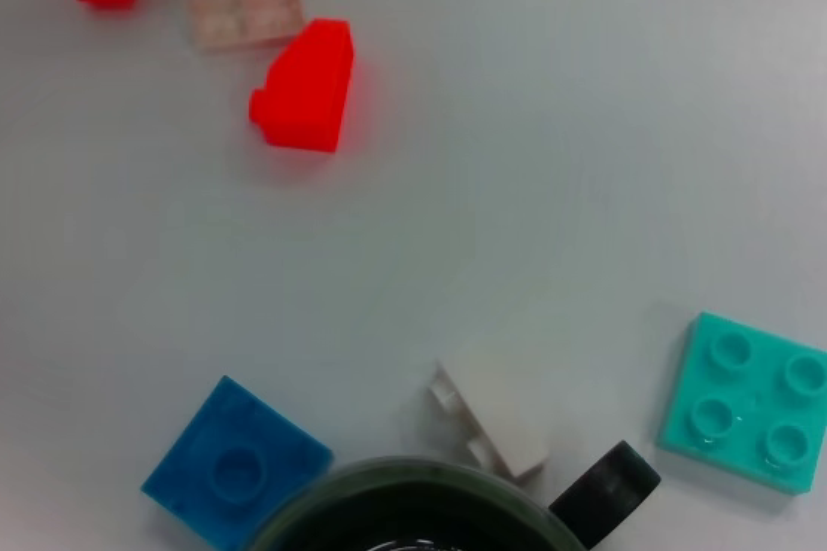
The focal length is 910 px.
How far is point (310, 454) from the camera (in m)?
0.202
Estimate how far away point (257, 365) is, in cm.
22.2
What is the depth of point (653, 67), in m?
0.237
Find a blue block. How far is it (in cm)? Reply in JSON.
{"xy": [239, 459], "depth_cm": 20.4}
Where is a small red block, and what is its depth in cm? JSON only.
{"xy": [298, 109], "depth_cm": 23.0}
